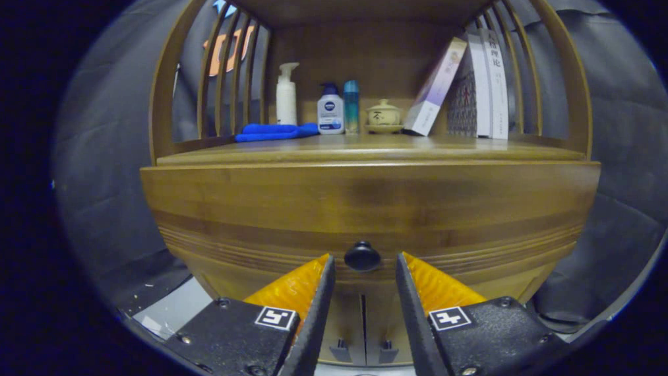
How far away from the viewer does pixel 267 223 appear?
0.628 ft

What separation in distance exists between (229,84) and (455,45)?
0.463 meters

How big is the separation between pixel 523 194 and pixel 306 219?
20.2 cm

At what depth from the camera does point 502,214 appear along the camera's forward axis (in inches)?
5.81

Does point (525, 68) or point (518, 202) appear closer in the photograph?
point (518, 202)

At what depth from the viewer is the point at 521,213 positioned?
142 mm

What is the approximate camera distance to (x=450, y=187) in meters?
0.152

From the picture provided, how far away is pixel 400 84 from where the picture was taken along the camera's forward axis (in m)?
0.434

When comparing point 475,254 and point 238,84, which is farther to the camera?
point 238,84

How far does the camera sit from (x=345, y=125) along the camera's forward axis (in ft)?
1.517

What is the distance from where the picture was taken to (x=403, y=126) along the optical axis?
401mm

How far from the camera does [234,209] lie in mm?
191

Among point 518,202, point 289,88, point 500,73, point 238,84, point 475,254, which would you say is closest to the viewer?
point 518,202

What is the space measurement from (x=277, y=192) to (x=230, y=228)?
0.254ft

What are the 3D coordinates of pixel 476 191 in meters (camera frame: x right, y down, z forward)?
(0.117, 0.006, 0.148)

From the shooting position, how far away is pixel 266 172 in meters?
0.174

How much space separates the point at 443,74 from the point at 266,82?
435mm

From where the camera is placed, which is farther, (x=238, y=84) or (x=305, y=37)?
(x=305, y=37)

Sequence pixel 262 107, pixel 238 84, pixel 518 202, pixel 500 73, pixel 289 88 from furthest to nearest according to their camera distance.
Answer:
pixel 262 107
pixel 289 88
pixel 238 84
pixel 500 73
pixel 518 202

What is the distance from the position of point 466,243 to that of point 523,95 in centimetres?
29.7

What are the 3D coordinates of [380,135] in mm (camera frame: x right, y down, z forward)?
(83, -110, 370)

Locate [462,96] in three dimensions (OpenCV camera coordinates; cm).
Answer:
(24.7, -20.6, 32.4)

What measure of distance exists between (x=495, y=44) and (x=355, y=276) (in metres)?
0.494
